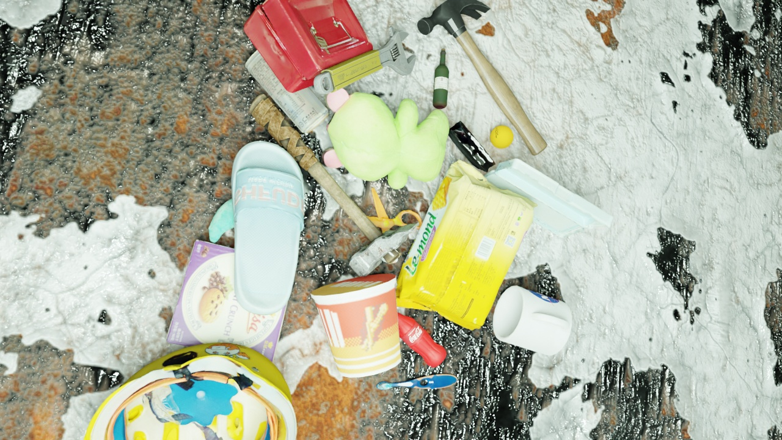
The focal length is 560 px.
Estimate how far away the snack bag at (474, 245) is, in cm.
87.6
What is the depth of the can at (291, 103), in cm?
85.4
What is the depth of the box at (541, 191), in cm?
92.0
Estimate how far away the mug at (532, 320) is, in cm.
89.4
